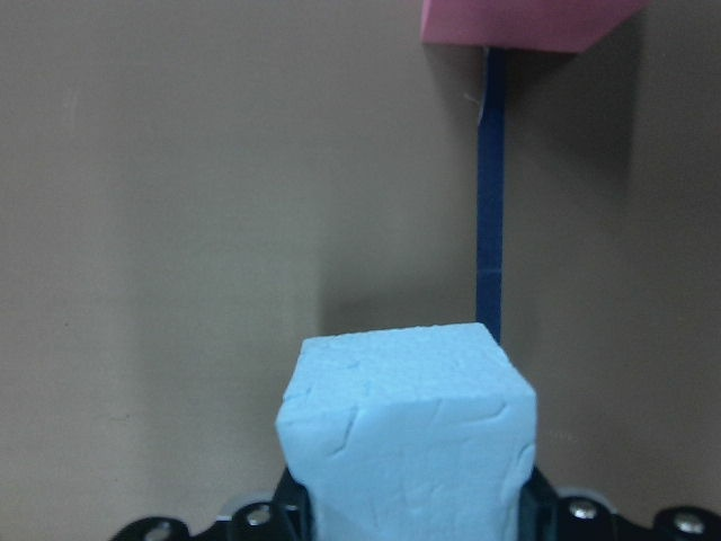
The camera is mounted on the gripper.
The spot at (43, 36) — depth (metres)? About 0.194 m
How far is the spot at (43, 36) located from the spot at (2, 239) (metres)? About 0.079 m
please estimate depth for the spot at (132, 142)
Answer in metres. About 0.198 m
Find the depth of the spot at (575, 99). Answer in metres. About 0.192 m
